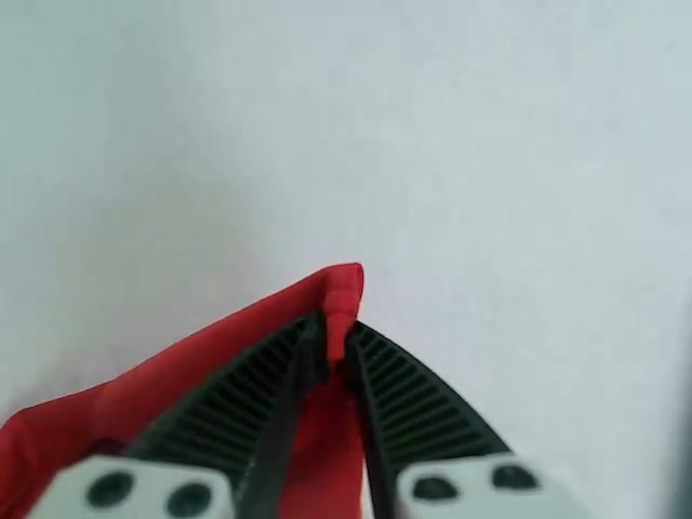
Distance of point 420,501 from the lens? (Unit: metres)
0.072

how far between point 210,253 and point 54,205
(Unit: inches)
3.2

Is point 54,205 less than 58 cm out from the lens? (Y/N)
Y

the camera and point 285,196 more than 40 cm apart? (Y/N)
N

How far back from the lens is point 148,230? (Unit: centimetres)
23.1

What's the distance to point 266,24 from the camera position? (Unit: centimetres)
24.0

